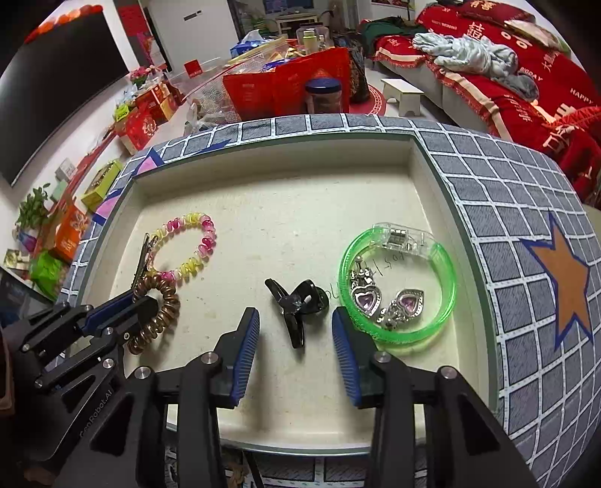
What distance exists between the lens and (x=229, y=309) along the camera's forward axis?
0.141 meters

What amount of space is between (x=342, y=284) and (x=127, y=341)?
13.8 centimetres

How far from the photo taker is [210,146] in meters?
0.254

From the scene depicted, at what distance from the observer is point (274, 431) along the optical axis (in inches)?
3.98

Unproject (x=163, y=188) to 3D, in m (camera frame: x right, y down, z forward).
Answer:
(-0.137, -0.071, 0.207)

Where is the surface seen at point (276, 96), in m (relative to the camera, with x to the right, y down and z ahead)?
(-0.042, -0.378, 0.448)

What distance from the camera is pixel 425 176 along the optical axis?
15.0 centimetres

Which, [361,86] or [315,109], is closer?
[315,109]

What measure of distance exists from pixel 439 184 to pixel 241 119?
0.593m

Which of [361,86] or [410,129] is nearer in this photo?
[410,129]

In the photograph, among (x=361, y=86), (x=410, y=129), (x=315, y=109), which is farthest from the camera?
(x=361, y=86)

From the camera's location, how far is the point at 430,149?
19.9 cm

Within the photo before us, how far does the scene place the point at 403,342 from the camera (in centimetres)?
10.6

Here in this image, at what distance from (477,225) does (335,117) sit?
195 millimetres

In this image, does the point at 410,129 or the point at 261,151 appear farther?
the point at 410,129

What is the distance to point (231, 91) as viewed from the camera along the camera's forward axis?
47.9cm

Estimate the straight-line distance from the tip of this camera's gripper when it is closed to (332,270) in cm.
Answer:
3.9

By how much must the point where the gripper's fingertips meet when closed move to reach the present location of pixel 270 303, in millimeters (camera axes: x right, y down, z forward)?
(-16, -8, 10)

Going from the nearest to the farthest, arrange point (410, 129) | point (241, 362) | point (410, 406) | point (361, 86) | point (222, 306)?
point (410, 406), point (241, 362), point (222, 306), point (410, 129), point (361, 86)

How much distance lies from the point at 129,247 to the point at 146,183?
0.232ft

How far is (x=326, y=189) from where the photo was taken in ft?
0.590

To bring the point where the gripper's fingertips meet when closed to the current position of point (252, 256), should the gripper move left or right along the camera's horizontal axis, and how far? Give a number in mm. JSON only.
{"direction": "left", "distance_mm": 30}

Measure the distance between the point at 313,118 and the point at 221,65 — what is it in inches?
24.23

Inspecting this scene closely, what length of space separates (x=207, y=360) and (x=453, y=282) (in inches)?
5.26

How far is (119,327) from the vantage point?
4.37 inches

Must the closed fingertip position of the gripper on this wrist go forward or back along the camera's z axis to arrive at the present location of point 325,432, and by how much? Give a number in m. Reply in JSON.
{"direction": "back", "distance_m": 0.032}

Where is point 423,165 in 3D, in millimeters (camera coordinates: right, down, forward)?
(101, -72, 150)
